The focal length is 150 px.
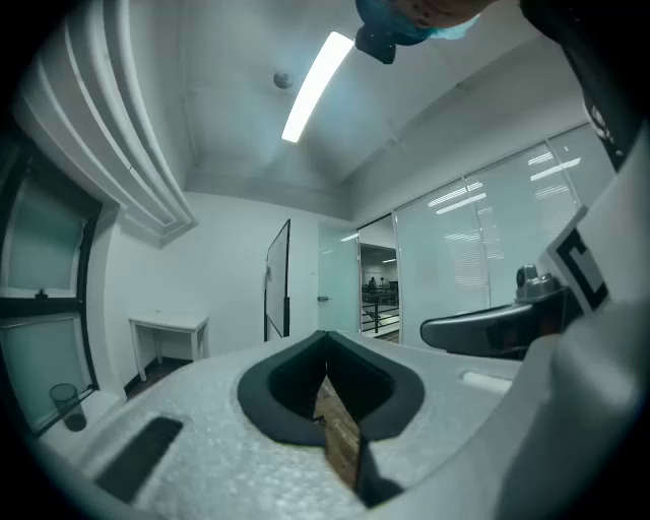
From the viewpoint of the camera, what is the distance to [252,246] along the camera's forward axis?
221.2 centimetres

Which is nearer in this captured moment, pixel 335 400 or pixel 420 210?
pixel 335 400

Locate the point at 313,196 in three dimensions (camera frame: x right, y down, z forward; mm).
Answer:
(-243, -1236, 2938)

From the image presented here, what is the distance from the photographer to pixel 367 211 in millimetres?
2926

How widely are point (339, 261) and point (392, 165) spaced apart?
6.765 feet

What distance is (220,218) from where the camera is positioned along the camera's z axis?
6.730 ft

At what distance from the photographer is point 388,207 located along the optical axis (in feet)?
8.243

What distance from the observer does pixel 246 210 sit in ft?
7.375

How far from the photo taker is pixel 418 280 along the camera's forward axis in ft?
6.398

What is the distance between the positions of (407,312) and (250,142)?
3686mm

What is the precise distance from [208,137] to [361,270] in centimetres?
366.6

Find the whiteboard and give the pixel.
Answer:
(276, 280)

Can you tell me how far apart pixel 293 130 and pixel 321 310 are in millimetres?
2625

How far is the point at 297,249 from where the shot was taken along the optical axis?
8.265 ft

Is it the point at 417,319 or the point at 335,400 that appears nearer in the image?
the point at 335,400

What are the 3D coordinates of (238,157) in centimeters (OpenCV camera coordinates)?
(-161.7, -186.2, 232.1)

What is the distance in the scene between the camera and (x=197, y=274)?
5.892 feet
